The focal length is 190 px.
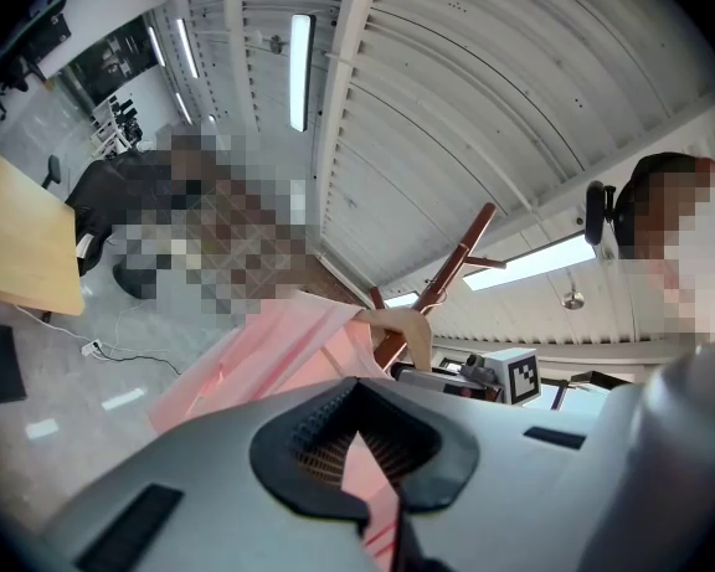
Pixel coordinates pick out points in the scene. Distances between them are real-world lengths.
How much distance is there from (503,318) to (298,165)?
396.9cm

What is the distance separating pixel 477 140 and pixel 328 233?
12.183 ft

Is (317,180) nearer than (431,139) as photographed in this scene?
No

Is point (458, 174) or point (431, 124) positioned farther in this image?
point (458, 174)

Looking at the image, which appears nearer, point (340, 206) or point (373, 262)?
point (340, 206)

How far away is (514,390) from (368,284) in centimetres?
456.1

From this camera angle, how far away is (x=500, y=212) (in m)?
1.322

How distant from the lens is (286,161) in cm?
297.3

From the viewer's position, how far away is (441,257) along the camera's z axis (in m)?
2.257

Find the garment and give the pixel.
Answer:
(258, 360)

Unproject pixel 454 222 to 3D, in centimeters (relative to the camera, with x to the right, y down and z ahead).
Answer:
(101.6, -66.7, 178.5)

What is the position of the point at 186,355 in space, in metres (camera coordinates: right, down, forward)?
(-2.915, 1.170, 2.430)

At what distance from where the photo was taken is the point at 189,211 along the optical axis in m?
2.790

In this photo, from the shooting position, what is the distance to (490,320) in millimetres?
2444

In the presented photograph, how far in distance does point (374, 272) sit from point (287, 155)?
290.2 centimetres

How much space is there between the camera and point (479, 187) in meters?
1.313

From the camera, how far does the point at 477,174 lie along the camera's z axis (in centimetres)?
124.1

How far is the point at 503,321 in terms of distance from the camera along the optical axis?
2250 mm
